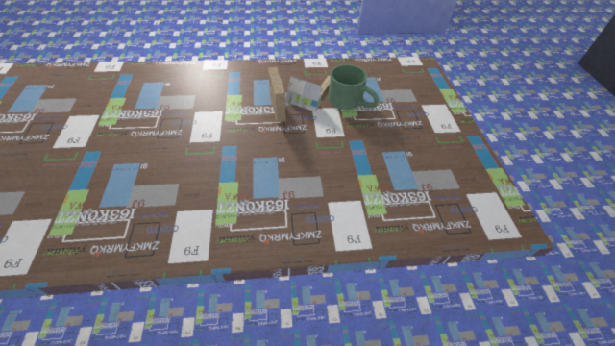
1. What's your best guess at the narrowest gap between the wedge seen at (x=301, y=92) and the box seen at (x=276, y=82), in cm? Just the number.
1.1
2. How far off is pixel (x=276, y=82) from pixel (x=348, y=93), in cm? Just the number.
13.9
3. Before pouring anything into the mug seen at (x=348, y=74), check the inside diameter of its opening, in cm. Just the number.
6.6
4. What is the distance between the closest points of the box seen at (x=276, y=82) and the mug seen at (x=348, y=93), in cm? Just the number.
9.9
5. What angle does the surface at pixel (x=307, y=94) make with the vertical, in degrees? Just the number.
26
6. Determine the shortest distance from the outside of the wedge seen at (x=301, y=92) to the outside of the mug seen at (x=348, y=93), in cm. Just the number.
2.2
